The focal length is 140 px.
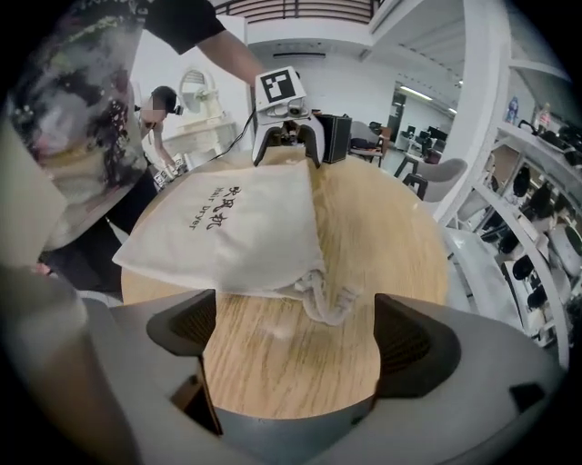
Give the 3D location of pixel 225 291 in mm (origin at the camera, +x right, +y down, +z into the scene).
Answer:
(-60, 57, 109)

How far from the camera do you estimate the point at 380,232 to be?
17.2 cm

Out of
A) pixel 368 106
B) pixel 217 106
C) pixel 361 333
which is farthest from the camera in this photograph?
pixel 368 106

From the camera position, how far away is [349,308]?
0.352ft

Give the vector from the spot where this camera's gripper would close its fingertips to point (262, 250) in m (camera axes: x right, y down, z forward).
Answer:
(-0.024, -0.029, 0.031)

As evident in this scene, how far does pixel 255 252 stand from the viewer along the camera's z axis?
136 mm

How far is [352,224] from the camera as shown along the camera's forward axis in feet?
0.595

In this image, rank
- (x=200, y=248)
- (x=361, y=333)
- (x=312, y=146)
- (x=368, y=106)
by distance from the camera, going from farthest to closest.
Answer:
(x=368, y=106) → (x=312, y=146) → (x=200, y=248) → (x=361, y=333)

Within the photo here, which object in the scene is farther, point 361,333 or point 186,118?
point 186,118

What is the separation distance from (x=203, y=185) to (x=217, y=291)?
24.1cm

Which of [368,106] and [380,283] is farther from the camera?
[368,106]

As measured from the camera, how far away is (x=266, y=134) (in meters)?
0.252

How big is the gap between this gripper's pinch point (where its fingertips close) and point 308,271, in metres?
0.026

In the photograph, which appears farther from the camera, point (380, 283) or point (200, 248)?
point (200, 248)

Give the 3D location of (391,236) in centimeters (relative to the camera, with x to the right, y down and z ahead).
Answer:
(13.4, 1.3, 16.5)

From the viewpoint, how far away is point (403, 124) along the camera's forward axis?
3.468 metres

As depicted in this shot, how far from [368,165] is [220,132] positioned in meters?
1.397

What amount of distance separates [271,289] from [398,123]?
631.3 cm

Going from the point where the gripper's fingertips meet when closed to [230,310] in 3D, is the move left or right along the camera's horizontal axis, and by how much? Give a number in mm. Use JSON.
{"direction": "left", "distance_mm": 48}

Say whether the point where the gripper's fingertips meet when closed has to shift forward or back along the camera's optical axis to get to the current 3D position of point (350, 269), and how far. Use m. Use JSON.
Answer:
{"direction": "forward", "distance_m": 0.028}

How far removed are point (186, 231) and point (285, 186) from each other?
0.167m

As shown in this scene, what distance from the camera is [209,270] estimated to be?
0.400 feet

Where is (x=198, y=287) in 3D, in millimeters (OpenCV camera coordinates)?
(-90, 58, 110)

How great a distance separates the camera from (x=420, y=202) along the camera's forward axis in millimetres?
226

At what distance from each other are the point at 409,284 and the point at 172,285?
0.252 metres

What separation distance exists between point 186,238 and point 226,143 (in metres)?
1.497

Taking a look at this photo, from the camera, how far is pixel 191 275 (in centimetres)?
11.7
